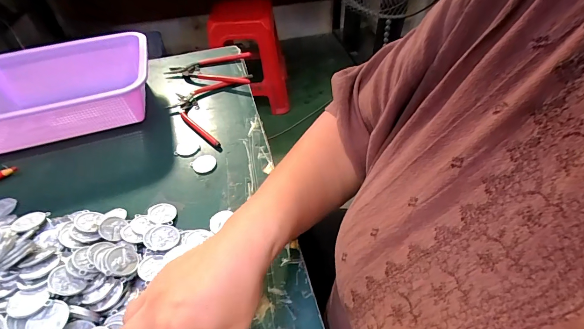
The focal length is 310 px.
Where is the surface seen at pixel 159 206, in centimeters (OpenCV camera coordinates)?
(-15.2, 4.8, 35.8)

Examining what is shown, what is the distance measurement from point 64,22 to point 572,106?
2021mm

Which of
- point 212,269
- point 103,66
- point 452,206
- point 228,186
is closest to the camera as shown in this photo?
point 452,206

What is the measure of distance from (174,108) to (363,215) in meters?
0.371

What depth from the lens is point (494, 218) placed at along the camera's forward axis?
0.523 feet

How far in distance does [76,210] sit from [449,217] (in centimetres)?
38.6

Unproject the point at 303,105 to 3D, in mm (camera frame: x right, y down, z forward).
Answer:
(65, -334, 1770)

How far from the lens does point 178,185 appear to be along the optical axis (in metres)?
0.385

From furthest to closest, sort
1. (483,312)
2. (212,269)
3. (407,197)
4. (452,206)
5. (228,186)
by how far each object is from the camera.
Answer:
(228,186)
(212,269)
(407,197)
(452,206)
(483,312)

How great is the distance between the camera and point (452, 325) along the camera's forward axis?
0.522 ft

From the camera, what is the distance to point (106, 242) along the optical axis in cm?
30.8

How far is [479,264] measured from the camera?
160 mm

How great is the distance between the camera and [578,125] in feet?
0.457

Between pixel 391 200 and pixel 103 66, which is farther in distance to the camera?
pixel 103 66

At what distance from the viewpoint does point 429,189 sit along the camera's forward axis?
187 mm

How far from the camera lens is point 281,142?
4.848 feet

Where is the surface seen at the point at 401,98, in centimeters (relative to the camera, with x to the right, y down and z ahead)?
(8.1, -4.8, 23.1)

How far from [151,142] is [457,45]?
0.396 meters

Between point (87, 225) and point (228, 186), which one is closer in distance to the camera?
point (87, 225)

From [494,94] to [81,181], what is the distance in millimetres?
456

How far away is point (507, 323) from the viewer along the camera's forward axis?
14.6cm

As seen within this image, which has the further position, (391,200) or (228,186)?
(228,186)

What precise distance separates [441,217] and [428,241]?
0.016 m
